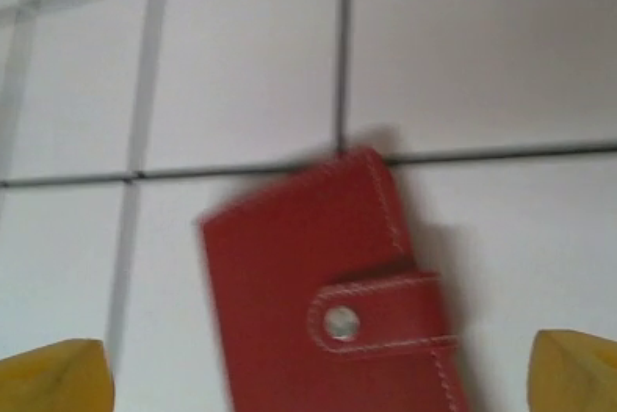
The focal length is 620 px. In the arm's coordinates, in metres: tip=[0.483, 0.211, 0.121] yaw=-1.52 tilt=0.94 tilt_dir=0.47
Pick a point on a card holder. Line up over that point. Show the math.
Card holder: pixel (343, 353)
Going straight down, the gripper lands at: (496, 369)
Gap right in the image ≈ -0.041 m
Gap up in the image ≈ 0.006 m
Image right, in the arm's axes = (cos(yaw), sin(yaw)) = (cos(-1.52), sin(-1.52)) = (0.051, -0.999)
Image up, in the arm's axes = (-sin(yaw), cos(yaw)) = (0.999, 0.051)
Move = gap right × image right + gap up × image up = -0.041 × (0.051, -0.999) + 0.006 × (0.999, 0.051) = (0.004, 0.041) m
New position = tip + move = (0.483, 0.211) + (0.004, 0.041) = (0.487, 0.252) m
Length of the move = √(0.004² + 0.041²) = 0.041 m
Lined up to begin with (within 0.02 m)? 0.041 ≥ 0.02, so no
